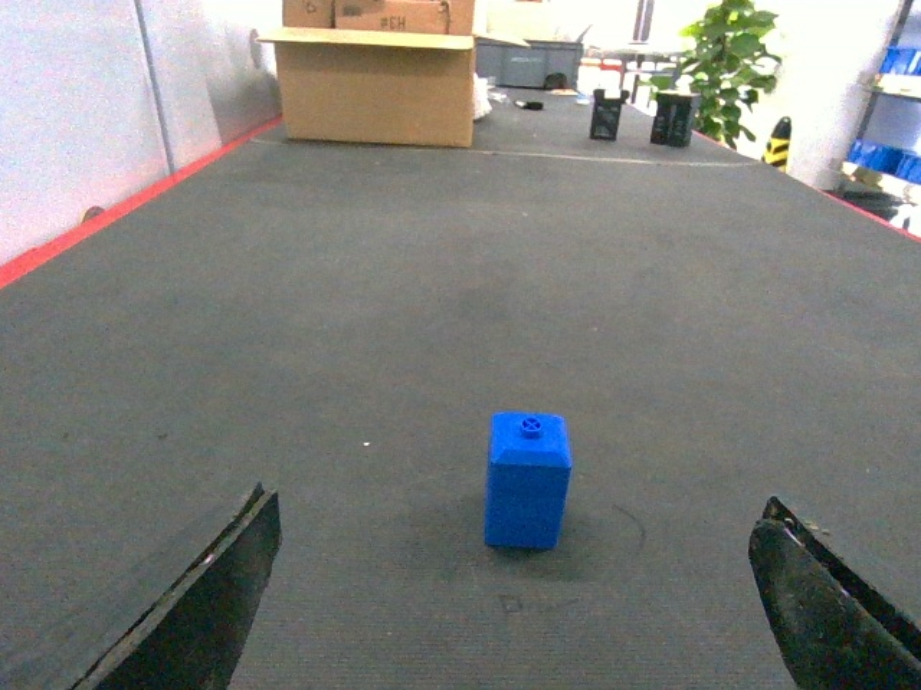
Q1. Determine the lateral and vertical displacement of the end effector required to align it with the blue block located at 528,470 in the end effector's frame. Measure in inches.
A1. right: 0.9 in, down: 5.7 in

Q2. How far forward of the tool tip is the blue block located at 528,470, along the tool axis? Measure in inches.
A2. 6.5 in

